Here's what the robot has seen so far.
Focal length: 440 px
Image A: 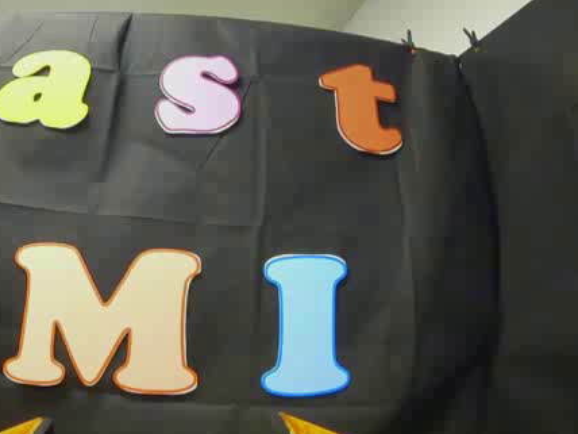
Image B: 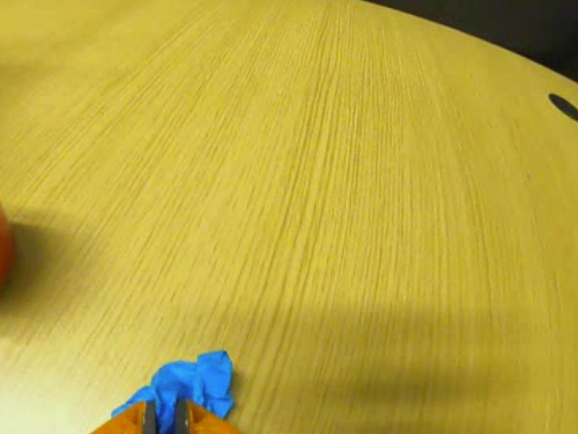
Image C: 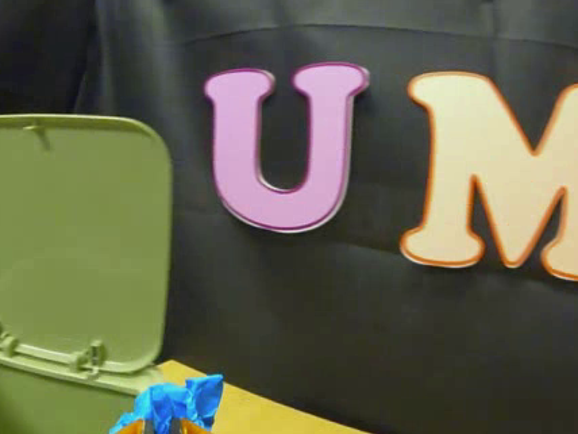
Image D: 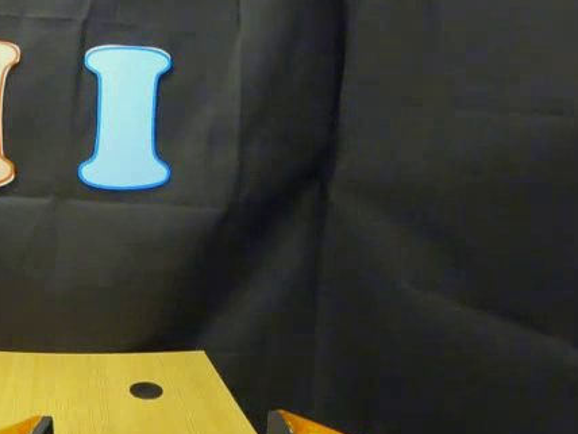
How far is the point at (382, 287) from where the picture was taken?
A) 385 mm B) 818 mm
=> B
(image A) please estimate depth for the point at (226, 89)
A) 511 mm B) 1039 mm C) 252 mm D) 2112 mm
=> B
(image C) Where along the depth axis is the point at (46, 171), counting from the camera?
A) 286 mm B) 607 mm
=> A
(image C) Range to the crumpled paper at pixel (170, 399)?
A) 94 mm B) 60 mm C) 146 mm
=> C
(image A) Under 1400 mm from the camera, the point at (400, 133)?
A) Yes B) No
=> A
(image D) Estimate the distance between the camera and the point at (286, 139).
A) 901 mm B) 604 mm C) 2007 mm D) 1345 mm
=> A
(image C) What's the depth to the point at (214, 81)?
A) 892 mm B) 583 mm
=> A
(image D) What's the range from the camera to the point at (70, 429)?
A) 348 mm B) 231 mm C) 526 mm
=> C
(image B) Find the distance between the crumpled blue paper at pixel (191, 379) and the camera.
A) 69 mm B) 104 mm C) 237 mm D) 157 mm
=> D
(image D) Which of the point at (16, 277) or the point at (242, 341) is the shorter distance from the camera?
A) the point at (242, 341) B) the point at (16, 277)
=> B
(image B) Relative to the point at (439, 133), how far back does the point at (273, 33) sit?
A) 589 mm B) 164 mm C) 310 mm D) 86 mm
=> D
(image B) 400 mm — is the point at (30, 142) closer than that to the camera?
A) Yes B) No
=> A
